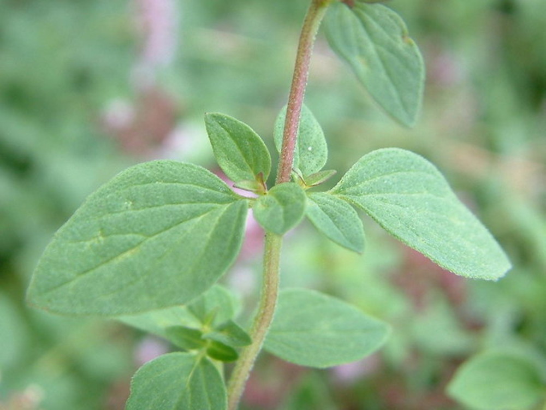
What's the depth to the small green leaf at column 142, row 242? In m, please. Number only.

0.097

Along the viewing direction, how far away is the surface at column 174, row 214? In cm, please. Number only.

9.9

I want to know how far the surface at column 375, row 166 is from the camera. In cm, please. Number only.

10.9

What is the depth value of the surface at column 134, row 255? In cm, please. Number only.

9.7

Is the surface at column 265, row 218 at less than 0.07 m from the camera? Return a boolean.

False

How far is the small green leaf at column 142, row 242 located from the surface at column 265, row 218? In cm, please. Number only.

1.2

